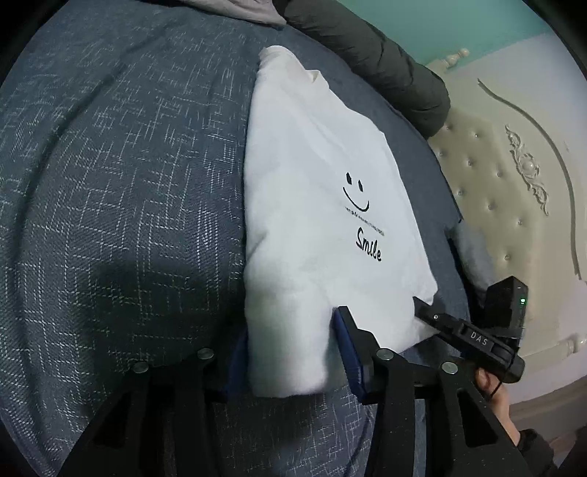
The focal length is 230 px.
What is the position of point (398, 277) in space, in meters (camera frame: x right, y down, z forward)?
(0.099, 0.024, 0.201)

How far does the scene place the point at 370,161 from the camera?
9.33 inches

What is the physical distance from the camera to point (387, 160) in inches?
10.42

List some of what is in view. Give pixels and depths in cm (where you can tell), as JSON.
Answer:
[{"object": "white T-shirt", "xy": [316, 206], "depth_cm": 14.5}, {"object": "dark quilt roll", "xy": [378, 62]}, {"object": "cream tufted headboard", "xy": [514, 206]}, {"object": "dark blue bedspread", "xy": [110, 191], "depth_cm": 7.8}]

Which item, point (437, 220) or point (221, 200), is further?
point (437, 220)

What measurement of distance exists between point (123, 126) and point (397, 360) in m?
0.177

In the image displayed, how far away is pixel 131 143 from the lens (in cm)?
8.9

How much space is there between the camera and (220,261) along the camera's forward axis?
0.107 metres

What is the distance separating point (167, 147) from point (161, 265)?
6.7cm

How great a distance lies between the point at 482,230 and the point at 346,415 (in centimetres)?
83.8

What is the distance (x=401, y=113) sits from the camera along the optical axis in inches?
27.23

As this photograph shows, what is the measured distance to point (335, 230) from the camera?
15.1 centimetres

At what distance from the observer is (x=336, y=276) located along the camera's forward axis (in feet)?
0.452

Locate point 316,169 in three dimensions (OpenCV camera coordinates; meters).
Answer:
(0.016, -0.061, 0.161)

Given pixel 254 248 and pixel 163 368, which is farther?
pixel 254 248

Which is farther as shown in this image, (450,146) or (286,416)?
(450,146)

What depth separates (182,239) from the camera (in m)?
0.097

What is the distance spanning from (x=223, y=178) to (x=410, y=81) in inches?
32.87
